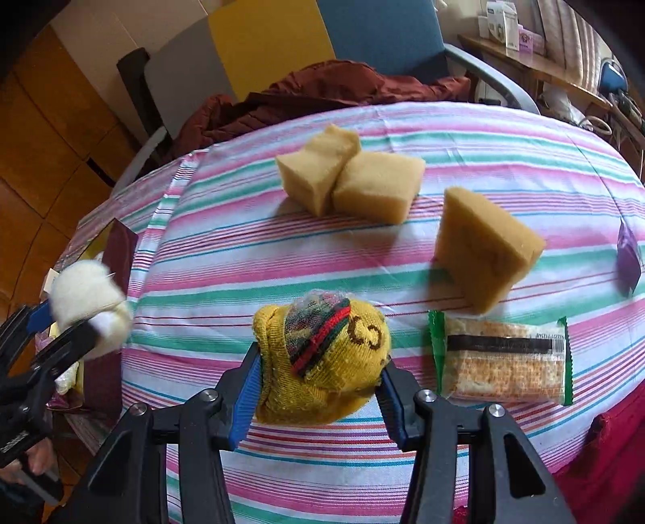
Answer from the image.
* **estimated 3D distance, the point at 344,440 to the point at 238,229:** 21.4 cm
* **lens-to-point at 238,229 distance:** 24.4 cm
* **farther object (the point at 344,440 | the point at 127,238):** the point at 127,238
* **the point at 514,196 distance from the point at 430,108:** 18.9 cm
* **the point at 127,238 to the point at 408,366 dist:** 39.0 cm
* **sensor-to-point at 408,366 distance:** 14.5 cm
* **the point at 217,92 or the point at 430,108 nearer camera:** the point at 430,108
